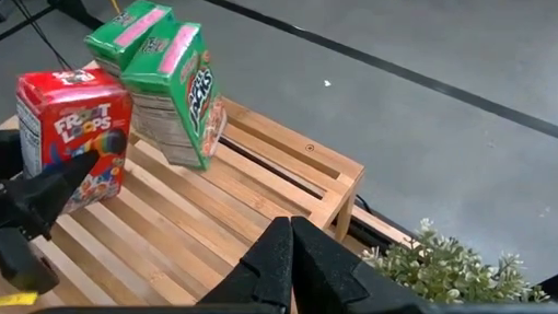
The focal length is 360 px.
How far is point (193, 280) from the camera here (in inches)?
11.57

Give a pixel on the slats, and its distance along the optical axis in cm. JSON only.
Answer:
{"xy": [146, 216], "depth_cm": 33.2}

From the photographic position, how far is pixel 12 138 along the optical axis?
28.0 cm

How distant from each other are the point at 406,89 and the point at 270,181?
5.591 feet

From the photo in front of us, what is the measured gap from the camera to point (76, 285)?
29.6 centimetres

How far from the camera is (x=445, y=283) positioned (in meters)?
0.232

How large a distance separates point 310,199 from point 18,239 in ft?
0.755

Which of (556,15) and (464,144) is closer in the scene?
(464,144)

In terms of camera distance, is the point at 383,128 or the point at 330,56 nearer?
the point at 383,128

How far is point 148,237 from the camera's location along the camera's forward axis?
31.8 centimetres

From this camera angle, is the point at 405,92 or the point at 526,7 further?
the point at 526,7

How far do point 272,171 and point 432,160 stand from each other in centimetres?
142.5

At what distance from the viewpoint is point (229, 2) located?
8.058 feet

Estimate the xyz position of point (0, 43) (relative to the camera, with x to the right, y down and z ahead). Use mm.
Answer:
(-1887, -772, 2314)

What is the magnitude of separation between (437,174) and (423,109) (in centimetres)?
37.6

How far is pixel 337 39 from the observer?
2.141m

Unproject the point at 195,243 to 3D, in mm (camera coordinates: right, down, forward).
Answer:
(-75, 78, 313)

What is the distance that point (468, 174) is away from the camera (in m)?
1.562
